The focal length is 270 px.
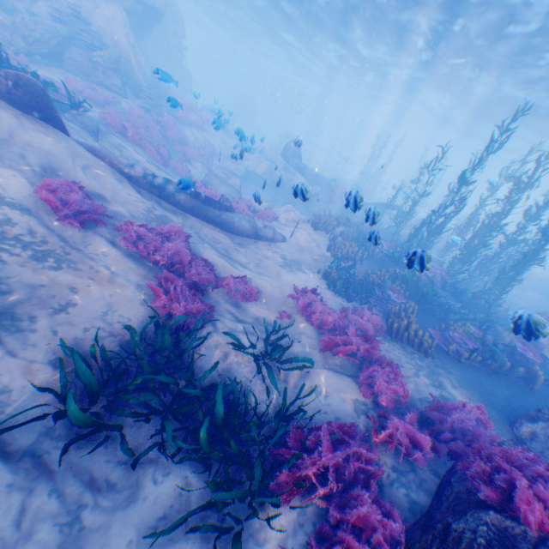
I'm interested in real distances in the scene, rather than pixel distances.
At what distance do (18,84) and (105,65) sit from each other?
1194 cm

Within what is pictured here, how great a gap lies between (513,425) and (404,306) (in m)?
4.71

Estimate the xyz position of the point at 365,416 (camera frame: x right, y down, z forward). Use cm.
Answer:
(183, 284, 549)

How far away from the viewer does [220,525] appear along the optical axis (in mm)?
3688

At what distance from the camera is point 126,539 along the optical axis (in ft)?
10.7

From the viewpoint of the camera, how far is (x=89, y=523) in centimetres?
324

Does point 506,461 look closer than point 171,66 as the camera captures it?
Yes

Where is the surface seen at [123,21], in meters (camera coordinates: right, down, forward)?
(-10.14, -17.07, 18.48)

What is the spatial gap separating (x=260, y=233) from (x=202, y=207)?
106 inches

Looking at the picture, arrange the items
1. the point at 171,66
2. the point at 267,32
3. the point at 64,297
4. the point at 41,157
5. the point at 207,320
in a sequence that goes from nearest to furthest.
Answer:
the point at 64,297
the point at 207,320
the point at 41,157
the point at 171,66
the point at 267,32

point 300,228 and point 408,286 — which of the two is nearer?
point 408,286

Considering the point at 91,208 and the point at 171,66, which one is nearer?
the point at 91,208

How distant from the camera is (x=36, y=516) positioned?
10.2ft

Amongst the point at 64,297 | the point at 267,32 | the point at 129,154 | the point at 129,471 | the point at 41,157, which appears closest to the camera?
the point at 129,471

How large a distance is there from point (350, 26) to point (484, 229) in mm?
20646

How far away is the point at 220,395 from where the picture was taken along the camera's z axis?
4516 millimetres

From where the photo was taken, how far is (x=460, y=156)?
5769cm

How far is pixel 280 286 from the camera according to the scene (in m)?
9.40

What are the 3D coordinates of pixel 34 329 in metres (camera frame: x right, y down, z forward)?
(-4.01, 0.93, 4.59)

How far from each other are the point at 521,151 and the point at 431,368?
134 feet

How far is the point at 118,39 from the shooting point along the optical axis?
18.3 m

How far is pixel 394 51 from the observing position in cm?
2305

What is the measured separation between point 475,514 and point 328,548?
1.94m
